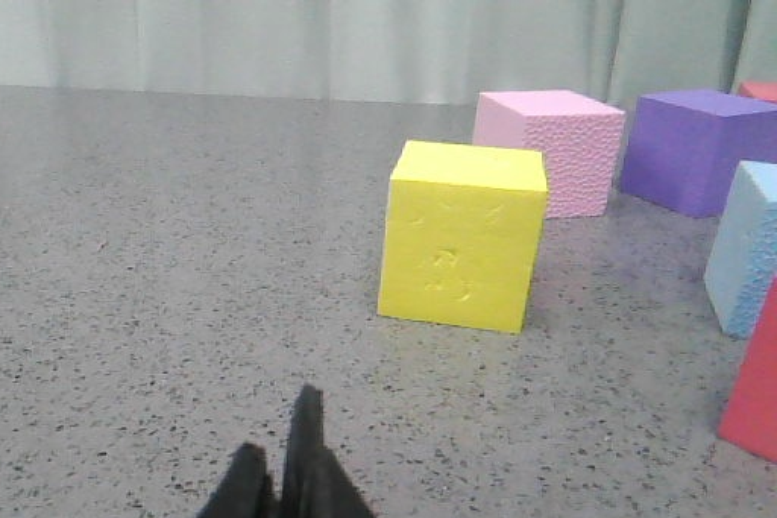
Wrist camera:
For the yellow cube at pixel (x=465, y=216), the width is 59 millimetres.
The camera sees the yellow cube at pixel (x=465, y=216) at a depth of 293 millimetres.
